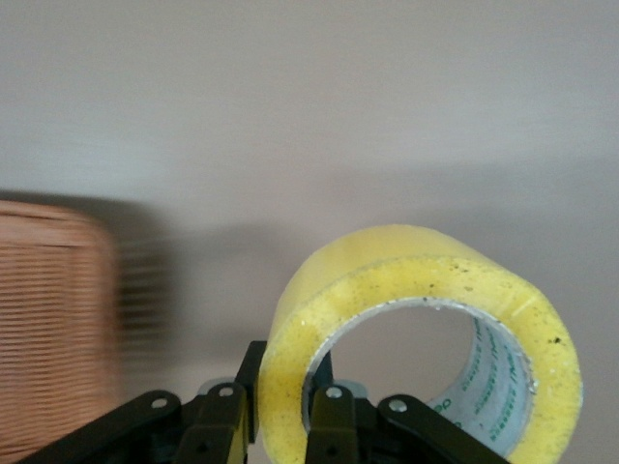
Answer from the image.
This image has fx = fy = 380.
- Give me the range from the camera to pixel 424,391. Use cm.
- 34.6 centimetres
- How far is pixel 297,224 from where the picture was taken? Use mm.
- 313 millimetres
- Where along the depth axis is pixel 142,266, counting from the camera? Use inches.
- 12.0 inches
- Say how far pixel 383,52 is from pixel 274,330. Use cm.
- 25.2 centimetres
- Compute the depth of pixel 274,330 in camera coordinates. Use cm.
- 14.0 centimetres
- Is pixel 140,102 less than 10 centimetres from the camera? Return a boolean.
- false
